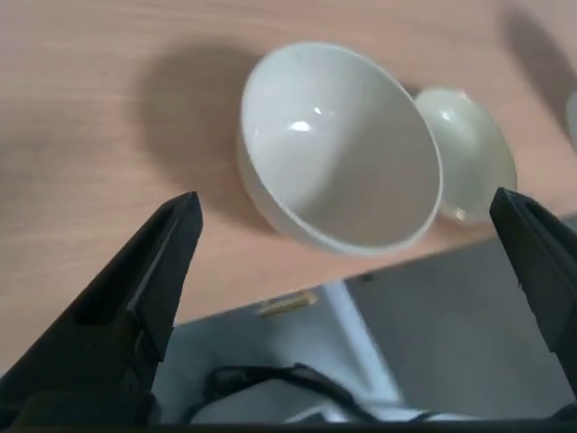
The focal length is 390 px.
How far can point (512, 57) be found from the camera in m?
0.51

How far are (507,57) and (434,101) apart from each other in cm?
23.3

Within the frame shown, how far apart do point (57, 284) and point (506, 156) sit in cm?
37.8

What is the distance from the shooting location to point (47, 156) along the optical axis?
0.697ft

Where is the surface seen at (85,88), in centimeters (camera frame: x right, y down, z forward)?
(-11.7, -7.4, 23.7)

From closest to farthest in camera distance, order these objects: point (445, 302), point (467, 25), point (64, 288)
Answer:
point (64, 288) < point (467, 25) < point (445, 302)

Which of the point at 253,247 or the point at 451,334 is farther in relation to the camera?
the point at 451,334

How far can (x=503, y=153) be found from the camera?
0.37m

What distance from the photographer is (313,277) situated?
0.806 feet

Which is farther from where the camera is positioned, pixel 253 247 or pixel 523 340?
pixel 523 340

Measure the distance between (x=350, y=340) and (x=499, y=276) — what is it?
21.81 inches

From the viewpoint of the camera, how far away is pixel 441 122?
37.0 centimetres

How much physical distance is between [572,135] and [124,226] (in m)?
0.56

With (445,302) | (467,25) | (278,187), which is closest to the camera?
(278,187)

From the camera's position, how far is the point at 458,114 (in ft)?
1.23

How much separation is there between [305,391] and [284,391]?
4.6cm

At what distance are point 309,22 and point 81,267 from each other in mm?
278

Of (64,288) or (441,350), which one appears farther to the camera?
(441,350)

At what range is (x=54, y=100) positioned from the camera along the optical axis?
0.744ft

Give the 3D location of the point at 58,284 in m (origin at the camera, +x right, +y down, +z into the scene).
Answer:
(-0.107, 0.032, 0.190)

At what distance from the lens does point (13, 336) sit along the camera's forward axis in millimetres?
176

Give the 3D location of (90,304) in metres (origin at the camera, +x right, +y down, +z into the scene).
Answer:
(-0.042, 0.019, 0.086)

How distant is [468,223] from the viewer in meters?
0.33
